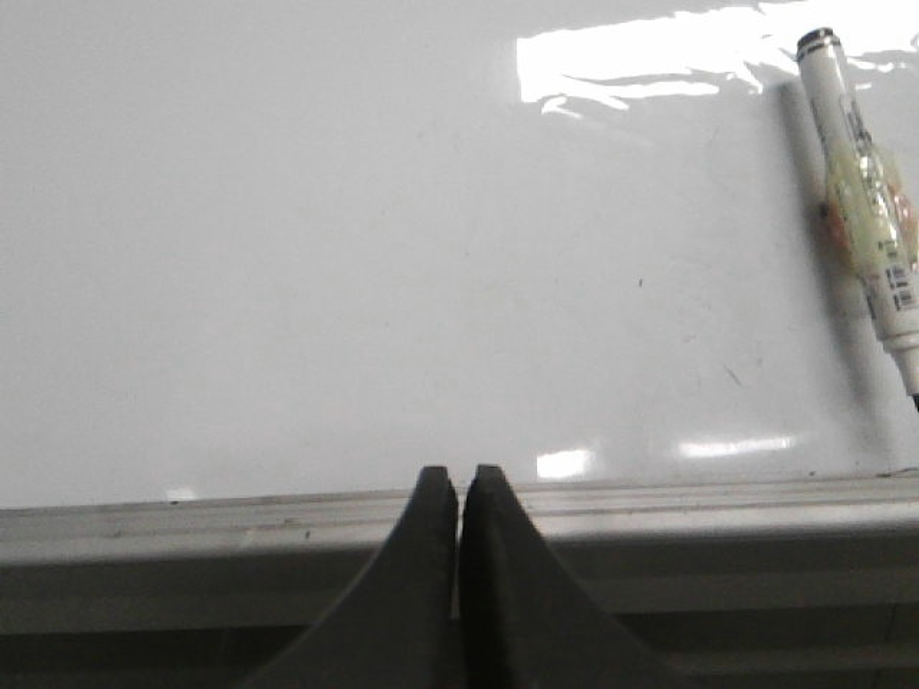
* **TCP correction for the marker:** 0.137 meters to the right, then 0.025 meters up.
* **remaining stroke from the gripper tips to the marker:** 0.137 meters.
